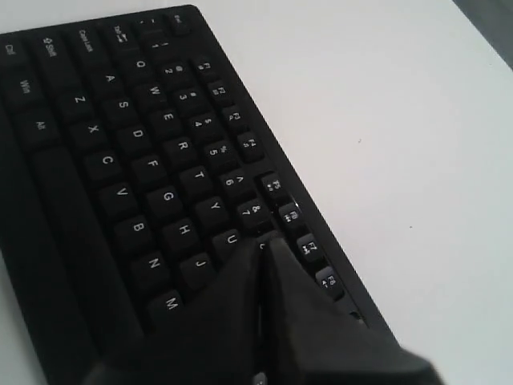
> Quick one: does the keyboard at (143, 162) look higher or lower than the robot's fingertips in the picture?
higher
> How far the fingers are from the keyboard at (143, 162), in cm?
10.5 cm
